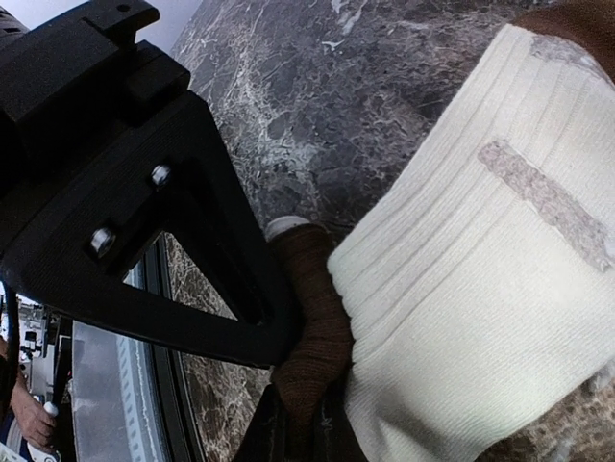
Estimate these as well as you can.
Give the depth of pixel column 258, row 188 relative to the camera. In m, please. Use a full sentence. From where the picture was taken, pixel column 258, row 188 is about 0.160 m away.
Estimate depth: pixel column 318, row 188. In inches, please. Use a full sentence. Pixel column 318, row 188 lies at roughly 5.0 in from the camera.
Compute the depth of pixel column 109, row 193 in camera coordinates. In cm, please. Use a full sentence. Along the camera's viewing axis, pixel column 109, row 193 is 6.4 cm out.
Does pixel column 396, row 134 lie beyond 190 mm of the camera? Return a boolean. false
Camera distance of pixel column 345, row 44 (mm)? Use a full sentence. Measured from the camera, pixel column 345, row 44 is 140 mm away.
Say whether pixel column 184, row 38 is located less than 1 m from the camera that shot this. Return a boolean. true
